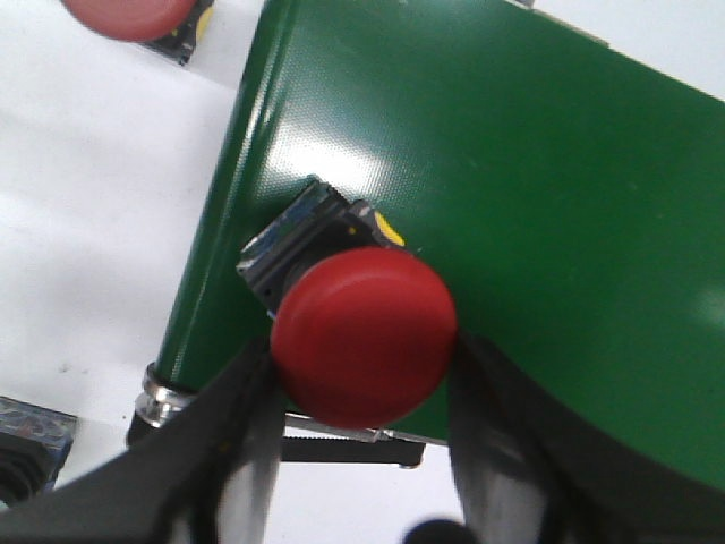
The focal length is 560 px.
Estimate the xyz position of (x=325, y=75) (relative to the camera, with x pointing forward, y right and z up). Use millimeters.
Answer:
(173, -12, 54)

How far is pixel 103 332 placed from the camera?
24.1 cm

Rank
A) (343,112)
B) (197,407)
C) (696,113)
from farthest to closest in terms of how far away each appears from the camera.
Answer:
(696,113)
(343,112)
(197,407)

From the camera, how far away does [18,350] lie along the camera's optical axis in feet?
0.77

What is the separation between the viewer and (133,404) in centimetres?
25.1

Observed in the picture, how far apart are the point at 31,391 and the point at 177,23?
0.565 feet

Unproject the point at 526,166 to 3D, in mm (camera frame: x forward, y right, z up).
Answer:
(195, 57, 29)

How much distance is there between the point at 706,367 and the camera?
232mm

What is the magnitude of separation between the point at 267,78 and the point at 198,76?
0.07 metres

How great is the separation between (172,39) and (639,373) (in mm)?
215

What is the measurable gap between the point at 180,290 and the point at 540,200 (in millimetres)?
128

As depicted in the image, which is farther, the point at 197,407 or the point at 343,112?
the point at 343,112

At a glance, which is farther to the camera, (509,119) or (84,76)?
(84,76)

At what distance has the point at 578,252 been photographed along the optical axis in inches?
8.15

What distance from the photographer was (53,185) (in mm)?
225

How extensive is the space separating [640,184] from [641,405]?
9.0 cm

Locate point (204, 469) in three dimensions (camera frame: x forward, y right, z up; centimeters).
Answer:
(6.6, -1.8, -2.6)

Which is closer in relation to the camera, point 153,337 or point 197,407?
point 197,407

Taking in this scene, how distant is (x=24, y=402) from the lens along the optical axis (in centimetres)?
23.9

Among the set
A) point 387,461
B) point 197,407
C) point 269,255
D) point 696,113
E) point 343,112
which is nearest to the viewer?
point 197,407

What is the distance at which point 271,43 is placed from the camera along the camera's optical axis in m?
0.17

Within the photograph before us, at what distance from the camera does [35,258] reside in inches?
9.00

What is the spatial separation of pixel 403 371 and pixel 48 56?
19.1 centimetres
